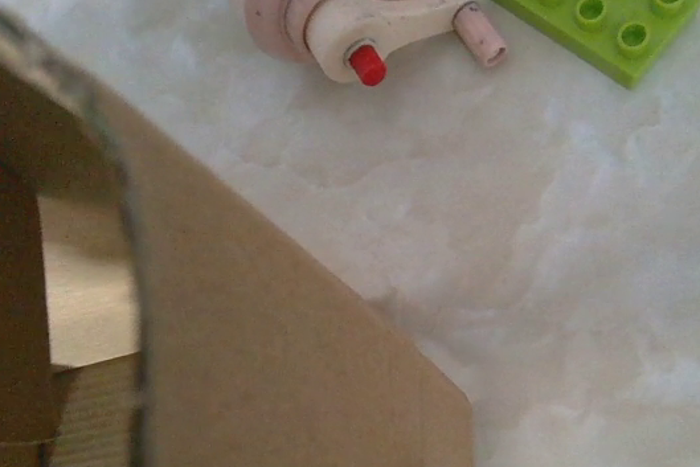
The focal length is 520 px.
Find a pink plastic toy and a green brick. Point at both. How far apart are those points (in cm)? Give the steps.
Pink plastic toy: at (343, 24), depth: about 15.6 cm
Green brick: at (618, 24), depth: about 16.3 cm
Gap across the image: about 8.6 cm
Depth gap = 16.3 - 15.6 = 0.7 cm
Distance = sqrt(gap across the image^2 + depth gap^2) = sqrt(8.6^2 + 0.7^2) = 8.6 cm
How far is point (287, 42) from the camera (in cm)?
17.2
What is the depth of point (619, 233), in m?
0.167
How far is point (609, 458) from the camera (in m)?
0.162
